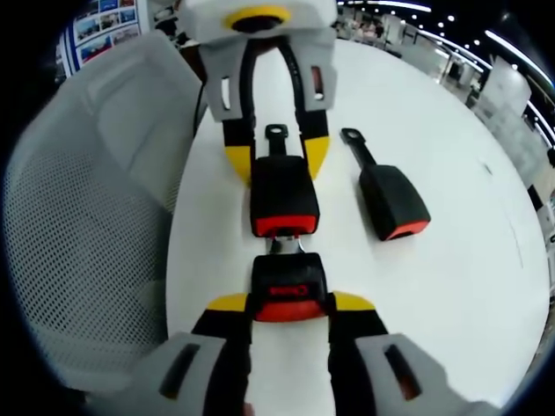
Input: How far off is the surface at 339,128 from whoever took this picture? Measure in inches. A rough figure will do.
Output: Approximately 9 in.
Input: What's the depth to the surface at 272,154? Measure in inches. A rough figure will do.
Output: Approximately 8 in.
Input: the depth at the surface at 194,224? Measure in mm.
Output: Approximately 158 mm.
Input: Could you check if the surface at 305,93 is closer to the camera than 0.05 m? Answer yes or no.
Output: No.
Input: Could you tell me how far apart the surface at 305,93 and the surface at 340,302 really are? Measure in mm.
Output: Approximately 134 mm.
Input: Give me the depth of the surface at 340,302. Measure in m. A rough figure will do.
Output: Approximately 0.09 m.
